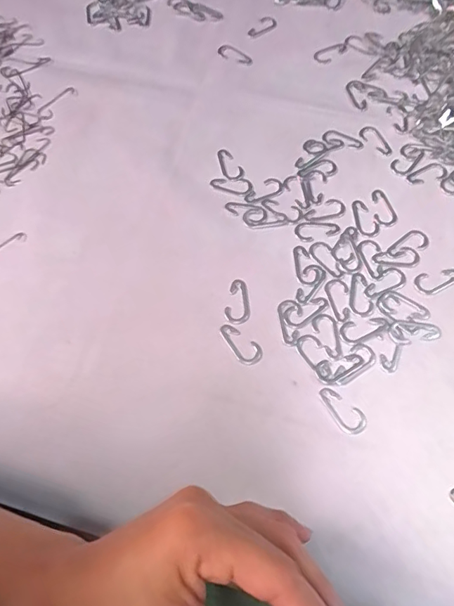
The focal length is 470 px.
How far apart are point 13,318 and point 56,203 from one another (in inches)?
4.29

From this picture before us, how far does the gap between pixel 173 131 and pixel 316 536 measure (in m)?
0.350

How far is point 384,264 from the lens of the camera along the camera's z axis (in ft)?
1.220

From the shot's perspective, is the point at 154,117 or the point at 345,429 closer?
the point at 345,429

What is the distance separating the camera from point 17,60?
480mm

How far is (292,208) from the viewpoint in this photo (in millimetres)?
396

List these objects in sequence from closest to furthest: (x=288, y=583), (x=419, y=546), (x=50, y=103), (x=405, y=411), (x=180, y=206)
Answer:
(x=288, y=583) → (x=419, y=546) → (x=405, y=411) → (x=180, y=206) → (x=50, y=103)

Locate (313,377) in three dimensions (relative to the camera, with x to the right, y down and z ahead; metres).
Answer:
(0.062, 0.053, 0.337)

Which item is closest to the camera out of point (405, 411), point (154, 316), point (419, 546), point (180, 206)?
point (419, 546)

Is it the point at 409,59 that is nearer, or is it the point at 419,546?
the point at 419,546

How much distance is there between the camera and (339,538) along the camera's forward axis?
0.290m

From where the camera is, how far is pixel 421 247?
1.234 ft

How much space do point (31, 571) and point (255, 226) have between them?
0.938ft

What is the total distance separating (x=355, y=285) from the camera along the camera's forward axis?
0.365m

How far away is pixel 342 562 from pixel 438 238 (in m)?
0.250

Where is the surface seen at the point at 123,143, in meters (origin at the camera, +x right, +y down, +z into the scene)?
(-0.094, -0.145, 0.426)

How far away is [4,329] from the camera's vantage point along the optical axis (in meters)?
0.359

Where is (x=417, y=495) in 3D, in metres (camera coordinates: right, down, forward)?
(0.122, 0.123, 0.301)

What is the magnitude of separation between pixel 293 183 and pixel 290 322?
5.10 inches

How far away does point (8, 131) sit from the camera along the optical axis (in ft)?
1.464

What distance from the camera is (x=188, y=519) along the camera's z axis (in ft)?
0.611

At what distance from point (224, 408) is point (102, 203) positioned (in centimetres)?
20.5

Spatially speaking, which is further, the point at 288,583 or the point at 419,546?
the point at 419,546
